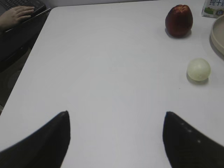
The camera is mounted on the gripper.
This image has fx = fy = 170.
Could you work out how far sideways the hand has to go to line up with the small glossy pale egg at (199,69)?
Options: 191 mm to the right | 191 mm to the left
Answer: 191 mm to the right
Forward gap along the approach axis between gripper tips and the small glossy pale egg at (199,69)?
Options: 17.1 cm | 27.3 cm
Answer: 27.3 cm
